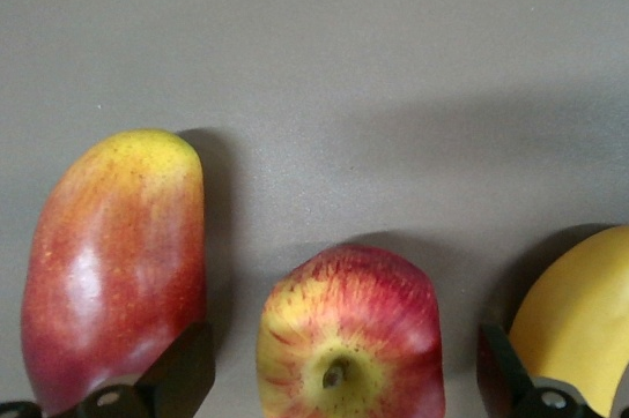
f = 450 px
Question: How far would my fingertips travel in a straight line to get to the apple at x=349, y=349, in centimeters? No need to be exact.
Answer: The apple at x=349, y=349 is 3 cm away.

